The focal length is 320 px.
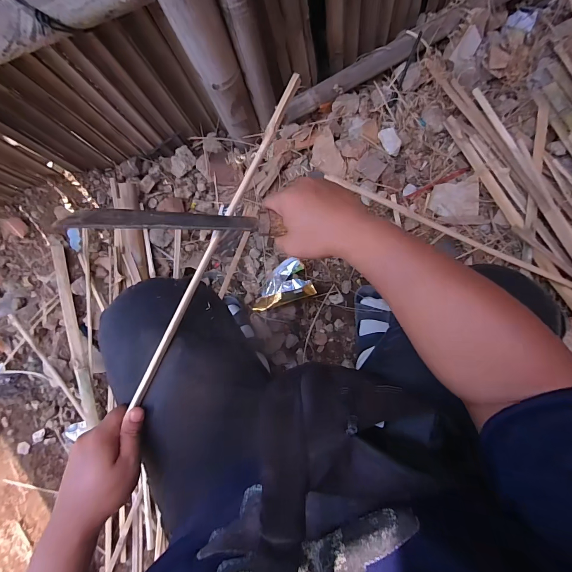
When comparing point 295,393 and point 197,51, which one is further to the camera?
point 197,51

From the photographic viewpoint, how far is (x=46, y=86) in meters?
0.550

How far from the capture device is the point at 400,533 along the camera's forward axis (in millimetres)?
230

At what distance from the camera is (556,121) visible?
0.679m

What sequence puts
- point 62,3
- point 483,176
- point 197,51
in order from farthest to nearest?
point 483,176 > point 197,51 > point 62,3

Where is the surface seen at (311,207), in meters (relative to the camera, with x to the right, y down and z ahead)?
(0.027, -0.083, 0.332)

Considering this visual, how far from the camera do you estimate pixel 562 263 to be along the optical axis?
2.170ft

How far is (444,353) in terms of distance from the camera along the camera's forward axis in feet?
0.952

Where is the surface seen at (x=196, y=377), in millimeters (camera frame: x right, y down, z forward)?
(-110, 113, 390)

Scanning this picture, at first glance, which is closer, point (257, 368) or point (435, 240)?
point (257, 368)

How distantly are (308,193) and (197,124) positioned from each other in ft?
1.781

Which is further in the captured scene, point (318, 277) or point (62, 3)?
point (318, 277)

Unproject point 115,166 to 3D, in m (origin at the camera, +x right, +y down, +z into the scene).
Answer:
(-0.408, -0.285, 0.755)

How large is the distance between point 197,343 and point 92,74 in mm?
516

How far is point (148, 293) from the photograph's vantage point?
0.399 metres

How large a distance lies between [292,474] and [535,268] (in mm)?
724

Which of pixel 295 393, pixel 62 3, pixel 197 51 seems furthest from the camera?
pixel 197 51

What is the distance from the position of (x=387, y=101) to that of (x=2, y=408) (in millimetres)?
1209

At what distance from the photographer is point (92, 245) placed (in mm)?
745

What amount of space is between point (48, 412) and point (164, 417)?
25.03 inches

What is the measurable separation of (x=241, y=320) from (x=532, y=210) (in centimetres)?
67.4

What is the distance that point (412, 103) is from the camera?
704 mm

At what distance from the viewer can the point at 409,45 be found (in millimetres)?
676
